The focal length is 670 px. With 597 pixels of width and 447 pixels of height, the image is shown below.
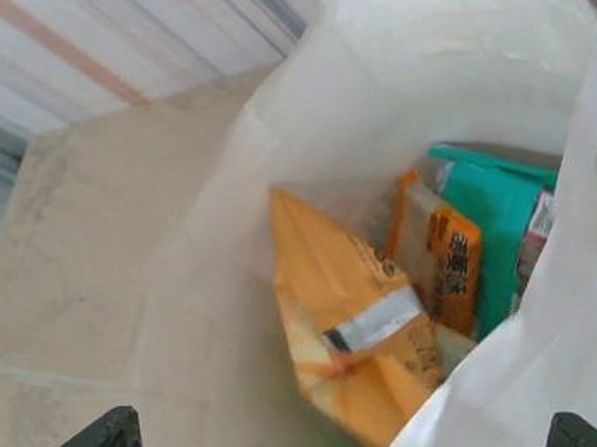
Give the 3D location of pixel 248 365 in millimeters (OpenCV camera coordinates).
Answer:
(-22, 64, 304)

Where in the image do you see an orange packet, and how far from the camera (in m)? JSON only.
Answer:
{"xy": [446, 253], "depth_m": 0.330}

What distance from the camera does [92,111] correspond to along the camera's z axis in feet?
2.88

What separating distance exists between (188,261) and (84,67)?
22.32 inches

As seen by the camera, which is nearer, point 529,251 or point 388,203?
point 529,251

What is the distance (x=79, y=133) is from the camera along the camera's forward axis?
902mm

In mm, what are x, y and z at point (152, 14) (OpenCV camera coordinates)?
(-144, -207, 671)

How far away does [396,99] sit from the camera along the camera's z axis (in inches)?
13.00

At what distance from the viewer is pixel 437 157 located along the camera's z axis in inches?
14.09

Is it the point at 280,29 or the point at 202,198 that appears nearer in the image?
the point at 202,198

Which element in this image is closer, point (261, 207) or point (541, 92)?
point (541, 92)

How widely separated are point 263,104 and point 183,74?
1.636 feet

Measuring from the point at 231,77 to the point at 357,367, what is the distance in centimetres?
52.7

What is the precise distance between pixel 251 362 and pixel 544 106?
0.17m

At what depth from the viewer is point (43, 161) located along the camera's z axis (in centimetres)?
93.1

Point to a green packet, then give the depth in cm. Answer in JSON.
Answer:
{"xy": [500, 222], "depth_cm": 31.8}

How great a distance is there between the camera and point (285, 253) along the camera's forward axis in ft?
1.00

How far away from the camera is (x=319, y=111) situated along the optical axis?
31.0 cm

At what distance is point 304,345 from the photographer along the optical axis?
0.940 ft

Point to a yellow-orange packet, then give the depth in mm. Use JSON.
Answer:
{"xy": [347, 333], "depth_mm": 279}
